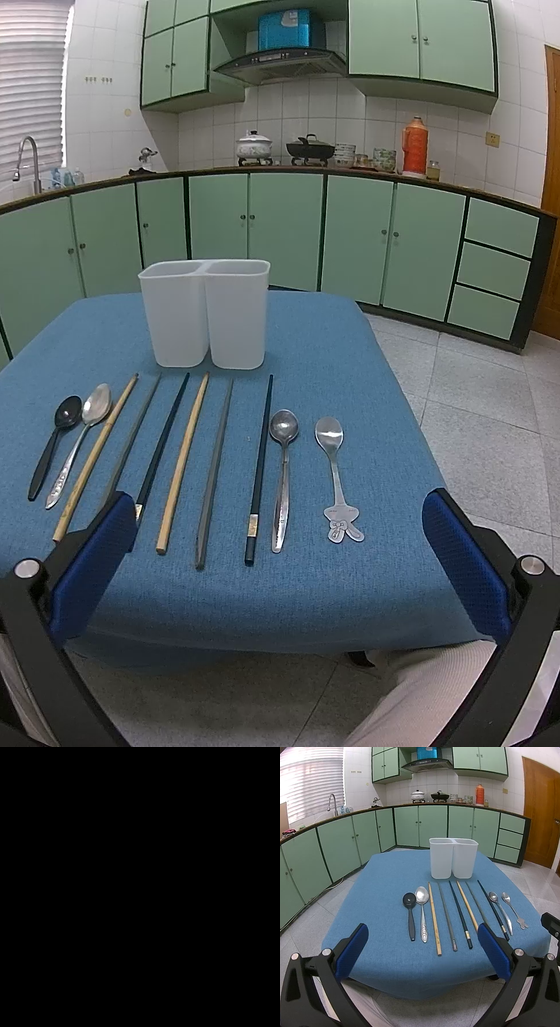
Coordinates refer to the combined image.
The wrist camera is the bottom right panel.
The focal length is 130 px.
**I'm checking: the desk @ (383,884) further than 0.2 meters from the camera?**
yep

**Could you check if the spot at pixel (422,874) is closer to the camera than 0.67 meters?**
yep

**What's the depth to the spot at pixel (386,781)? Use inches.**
75.3 inches

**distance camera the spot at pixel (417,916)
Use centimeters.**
30.1 centimeters

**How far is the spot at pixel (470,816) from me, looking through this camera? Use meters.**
1.526 meters

